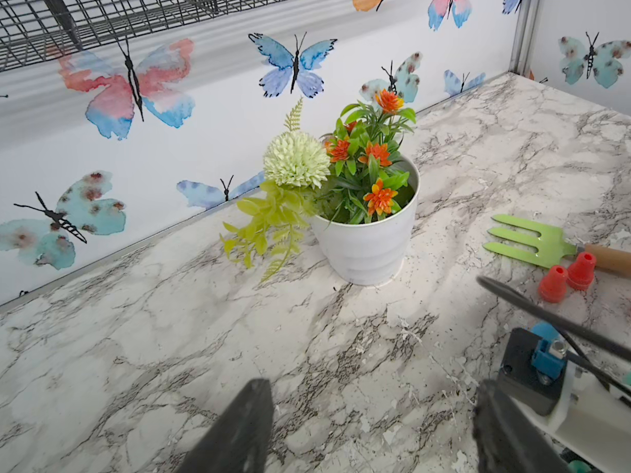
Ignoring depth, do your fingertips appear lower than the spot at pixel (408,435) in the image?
no
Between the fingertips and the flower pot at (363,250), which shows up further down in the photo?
the fingertips
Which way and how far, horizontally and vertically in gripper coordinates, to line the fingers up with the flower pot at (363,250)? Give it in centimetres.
0.3 cm to the left, 11.8 cm down
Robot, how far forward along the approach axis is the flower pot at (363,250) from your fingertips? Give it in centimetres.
22.8 cm
